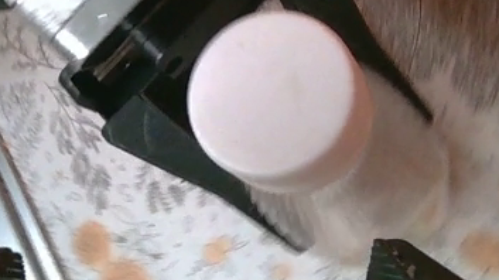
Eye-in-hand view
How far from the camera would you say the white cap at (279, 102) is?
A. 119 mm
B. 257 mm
A. 119 mm
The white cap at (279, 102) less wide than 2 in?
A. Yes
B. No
A. Yes
